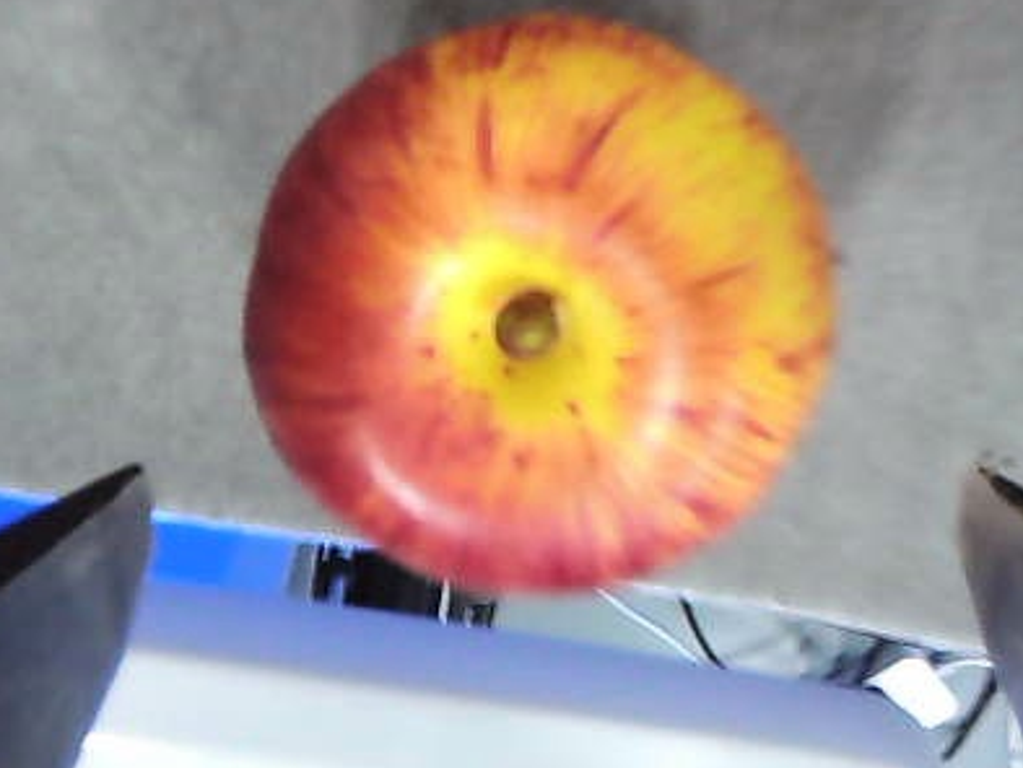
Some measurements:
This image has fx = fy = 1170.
**Question:** check: width of the apple at (541, 299) < 4 inches?
**Answer:** yes

